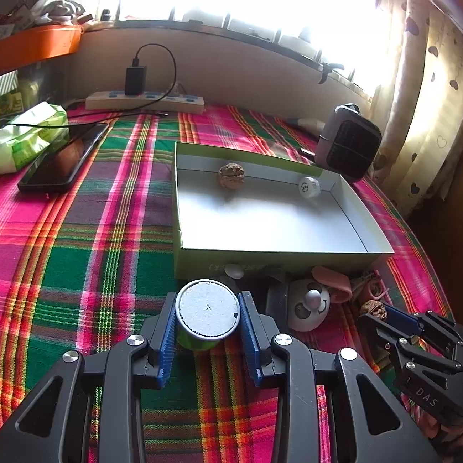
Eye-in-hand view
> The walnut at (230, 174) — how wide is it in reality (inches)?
1.1
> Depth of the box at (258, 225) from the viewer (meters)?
0.209
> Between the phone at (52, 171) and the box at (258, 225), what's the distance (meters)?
0.232
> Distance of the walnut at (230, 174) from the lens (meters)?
0.217
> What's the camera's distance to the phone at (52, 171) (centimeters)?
19.1
